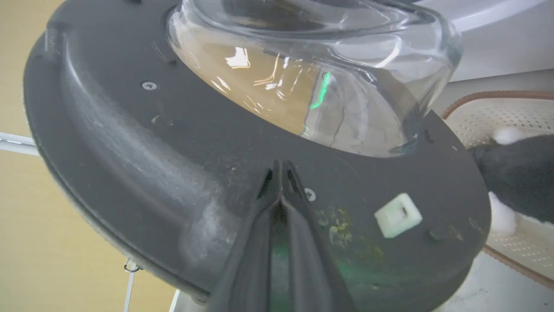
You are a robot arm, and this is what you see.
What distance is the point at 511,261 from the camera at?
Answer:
27.6 cm
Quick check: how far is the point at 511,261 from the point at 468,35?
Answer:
35.0 cm
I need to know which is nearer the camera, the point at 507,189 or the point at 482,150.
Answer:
the point at 507,189
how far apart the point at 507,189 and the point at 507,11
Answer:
25.9 cm
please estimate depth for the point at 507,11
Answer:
26.7 cm
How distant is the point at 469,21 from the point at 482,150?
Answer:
22.0 cm
